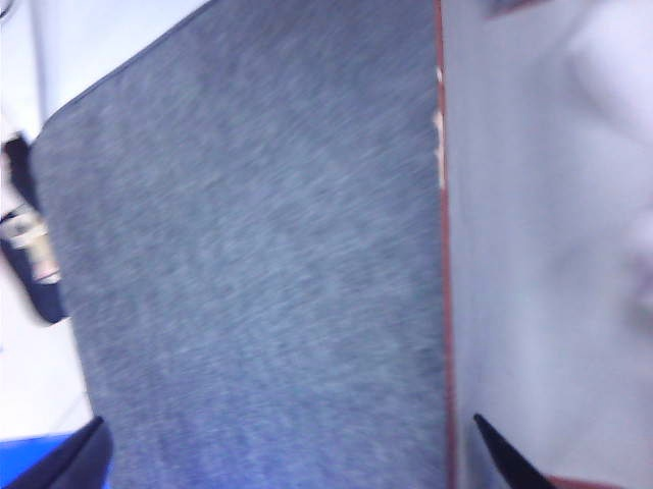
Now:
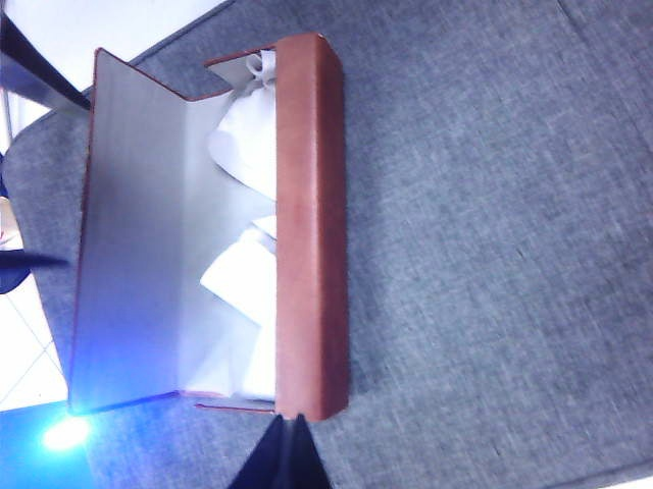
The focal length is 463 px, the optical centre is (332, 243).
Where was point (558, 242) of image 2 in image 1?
out of view
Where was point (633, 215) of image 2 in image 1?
out of view
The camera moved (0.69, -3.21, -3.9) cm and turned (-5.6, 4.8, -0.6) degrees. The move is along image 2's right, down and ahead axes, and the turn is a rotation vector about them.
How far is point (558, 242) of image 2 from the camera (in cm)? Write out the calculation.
Same point in image 1: out of view, so can't triangulate
Depth: about 18.6 cm
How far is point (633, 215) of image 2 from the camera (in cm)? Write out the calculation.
Same point in image 1: out of view, so can't triangulate
Depth: about 17.8 cm
